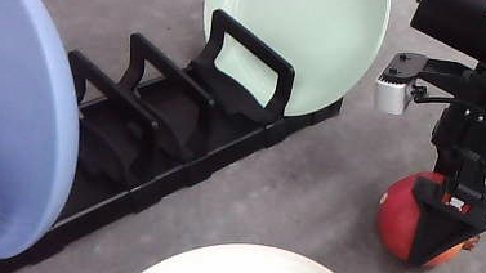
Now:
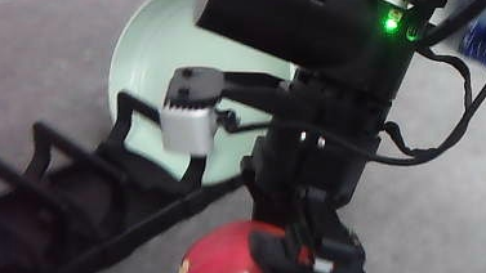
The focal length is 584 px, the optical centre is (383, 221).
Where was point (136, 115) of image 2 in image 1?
[228, 35]
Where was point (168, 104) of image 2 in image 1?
moved
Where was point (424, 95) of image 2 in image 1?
out of view
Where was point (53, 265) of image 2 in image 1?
[138, 179]
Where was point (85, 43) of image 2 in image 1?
out of view
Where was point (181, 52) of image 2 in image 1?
out of view
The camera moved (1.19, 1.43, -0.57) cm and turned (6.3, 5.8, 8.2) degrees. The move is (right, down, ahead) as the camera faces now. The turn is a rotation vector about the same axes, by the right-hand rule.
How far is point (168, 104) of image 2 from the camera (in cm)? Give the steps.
Same point in image 1: it moved, so can't triangulate
Estimated depth ≈ 28.6 cm
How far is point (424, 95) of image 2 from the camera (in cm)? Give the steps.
Same point in image 1: out of view, so can't triangulate
Estimated depth ≈ 87.3 cm
